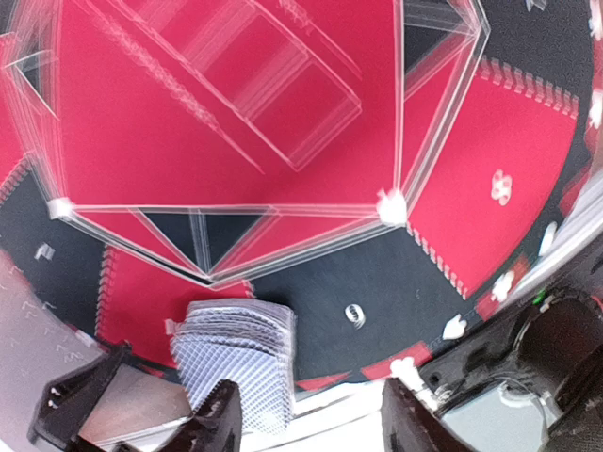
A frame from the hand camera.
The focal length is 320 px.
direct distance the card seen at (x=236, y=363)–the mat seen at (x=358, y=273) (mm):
82
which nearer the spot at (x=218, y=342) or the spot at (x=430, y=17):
spot at (x=430, y=17)
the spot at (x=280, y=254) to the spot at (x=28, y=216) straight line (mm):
180
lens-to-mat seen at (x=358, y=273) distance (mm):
170
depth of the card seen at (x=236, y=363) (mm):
158
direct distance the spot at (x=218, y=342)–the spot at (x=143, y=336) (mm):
77
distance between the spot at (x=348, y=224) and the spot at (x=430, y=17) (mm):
112
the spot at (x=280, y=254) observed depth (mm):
167
